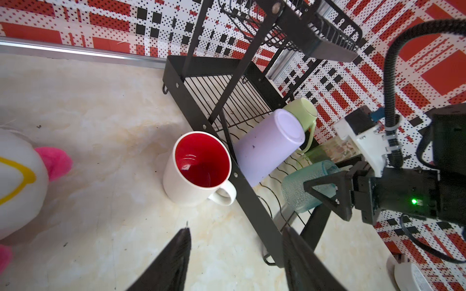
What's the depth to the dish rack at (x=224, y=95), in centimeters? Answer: 24.2cm
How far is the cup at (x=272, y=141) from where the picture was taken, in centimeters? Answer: 23.4cm
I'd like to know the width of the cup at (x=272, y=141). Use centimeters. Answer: 6.6cm
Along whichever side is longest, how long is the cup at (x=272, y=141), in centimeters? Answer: 11.8cm
